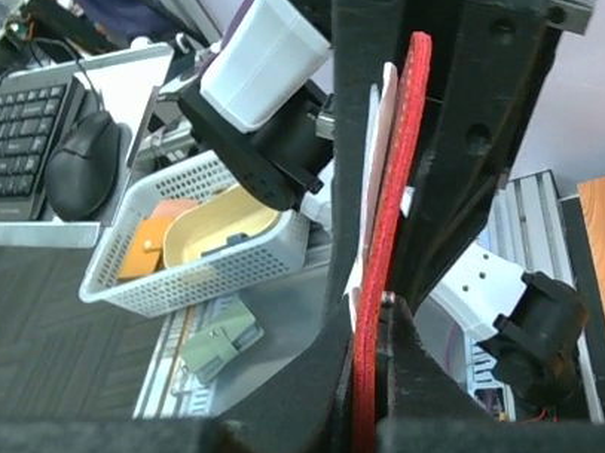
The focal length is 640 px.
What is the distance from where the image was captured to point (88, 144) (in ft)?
1.835

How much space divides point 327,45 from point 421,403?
293 millimetres

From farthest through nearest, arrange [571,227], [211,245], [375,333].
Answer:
1. [211,245]
2. [571,227]
3. [375,333]

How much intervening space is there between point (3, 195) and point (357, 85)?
524 millimetres

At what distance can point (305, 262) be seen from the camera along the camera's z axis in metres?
0.918

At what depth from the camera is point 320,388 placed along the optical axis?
90 mm

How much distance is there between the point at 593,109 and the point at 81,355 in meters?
2.229

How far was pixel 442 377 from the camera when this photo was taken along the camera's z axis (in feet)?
0.305

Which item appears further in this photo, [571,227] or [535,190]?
[535,190]

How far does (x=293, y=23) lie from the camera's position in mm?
351

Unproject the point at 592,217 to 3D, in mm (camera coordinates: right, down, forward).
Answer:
(343, -11, 715)

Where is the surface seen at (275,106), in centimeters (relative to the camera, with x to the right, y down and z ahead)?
(-1.7, -8.3, 45.2)

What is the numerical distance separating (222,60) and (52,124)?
0.786ft

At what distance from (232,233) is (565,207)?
454 mm

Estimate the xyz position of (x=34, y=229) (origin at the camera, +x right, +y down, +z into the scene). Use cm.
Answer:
(-22.5, 0.3, 58.8)

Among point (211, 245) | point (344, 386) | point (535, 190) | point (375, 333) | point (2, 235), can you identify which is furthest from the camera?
point (211, 245)

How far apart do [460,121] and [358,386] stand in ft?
0.372

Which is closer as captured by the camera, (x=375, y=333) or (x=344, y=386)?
(x=344, y=386)

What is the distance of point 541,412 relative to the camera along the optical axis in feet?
1.921

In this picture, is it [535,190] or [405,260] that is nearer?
[405,260]

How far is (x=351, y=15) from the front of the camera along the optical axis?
18.1cm

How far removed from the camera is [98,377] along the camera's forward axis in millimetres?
2379

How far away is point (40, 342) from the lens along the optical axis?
8.968 feet
